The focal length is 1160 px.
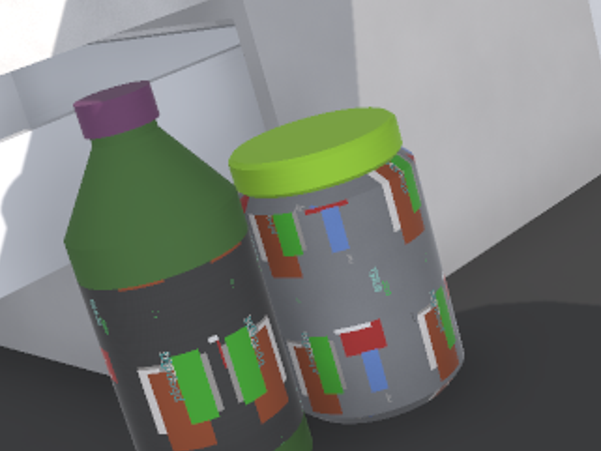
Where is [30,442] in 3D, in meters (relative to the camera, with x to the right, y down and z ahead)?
(-0.129, 0.104, 0.562)

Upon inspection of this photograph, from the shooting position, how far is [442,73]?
60.6 cm

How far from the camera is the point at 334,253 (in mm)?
457

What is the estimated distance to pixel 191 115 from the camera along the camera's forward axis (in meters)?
0.525

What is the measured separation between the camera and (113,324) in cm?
43.6

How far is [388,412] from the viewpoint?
0.480 meters

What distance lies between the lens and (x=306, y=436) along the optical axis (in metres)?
0.473

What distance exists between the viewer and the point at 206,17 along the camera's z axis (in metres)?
0.542

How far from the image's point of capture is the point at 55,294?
0.589 m

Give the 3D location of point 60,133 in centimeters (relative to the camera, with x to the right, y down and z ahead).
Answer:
(-9.9, -3.8, 48.2)

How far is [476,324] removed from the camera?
549 millimetres
